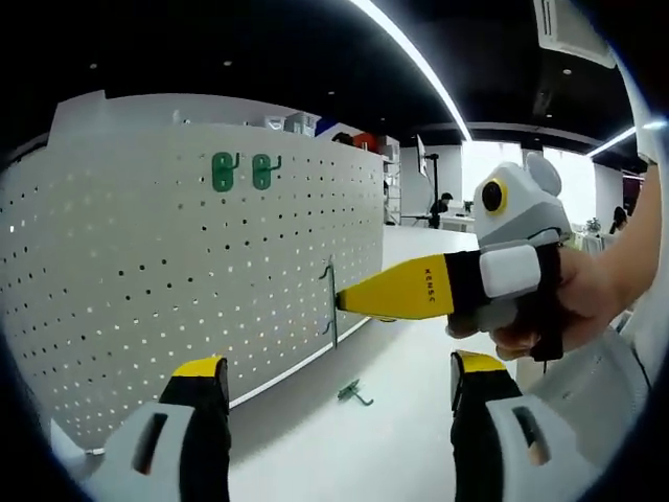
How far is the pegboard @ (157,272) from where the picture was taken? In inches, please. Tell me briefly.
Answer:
The distance from the camera to the pegboard @ (157,272) is 7 in.
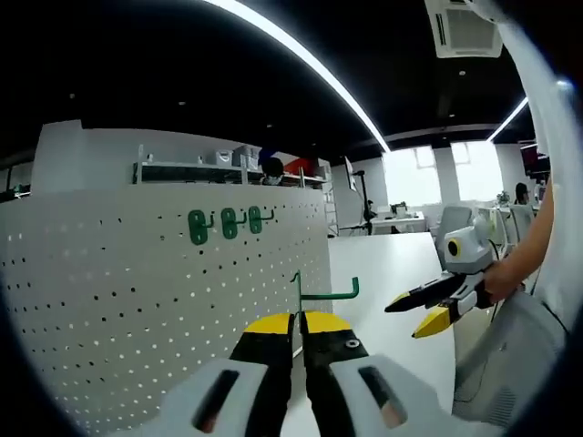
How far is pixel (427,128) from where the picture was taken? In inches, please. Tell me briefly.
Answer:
The distance from the camera to pixel (427,128) is 140 in.
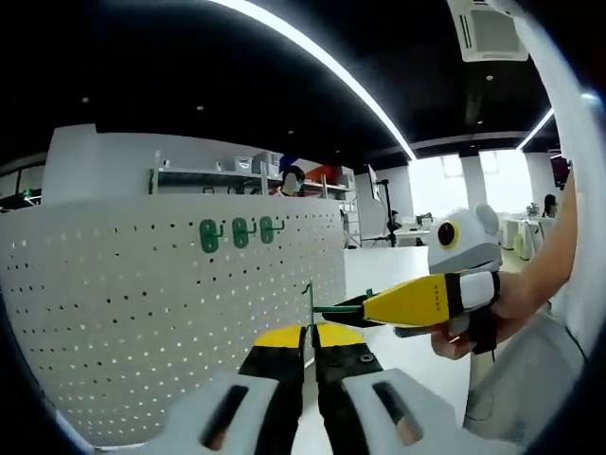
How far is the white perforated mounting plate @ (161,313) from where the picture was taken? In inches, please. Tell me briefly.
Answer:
The distance from the camera to the white perforated mounting plate @ (161,313) is 7 in.
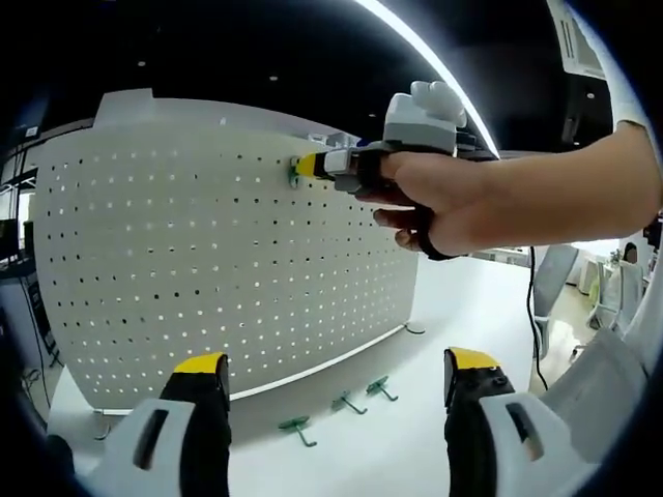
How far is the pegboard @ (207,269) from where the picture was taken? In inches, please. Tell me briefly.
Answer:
The distance from the camera to the pegboard @ (207,269) is 9 in.
